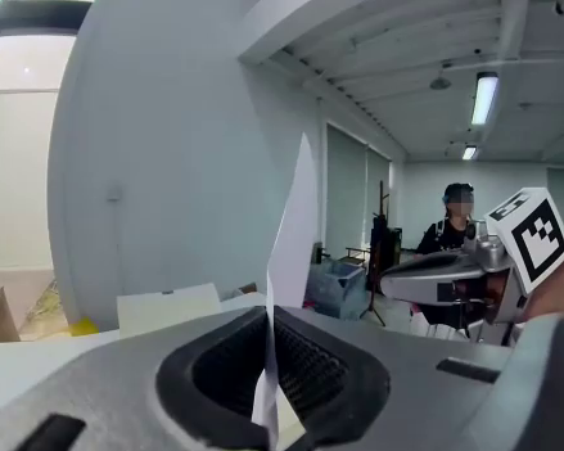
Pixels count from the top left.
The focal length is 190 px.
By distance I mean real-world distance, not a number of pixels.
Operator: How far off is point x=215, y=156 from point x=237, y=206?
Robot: 401 millimetres
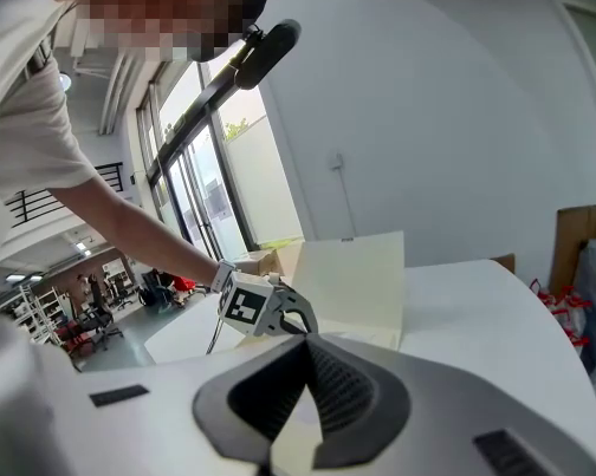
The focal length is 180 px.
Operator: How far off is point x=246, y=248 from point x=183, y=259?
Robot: 1890 millimetres
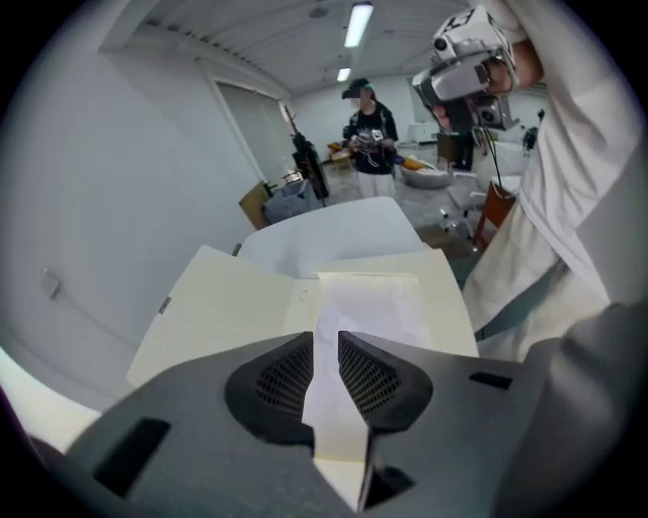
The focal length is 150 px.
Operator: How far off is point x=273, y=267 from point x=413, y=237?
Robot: 376 millimetres
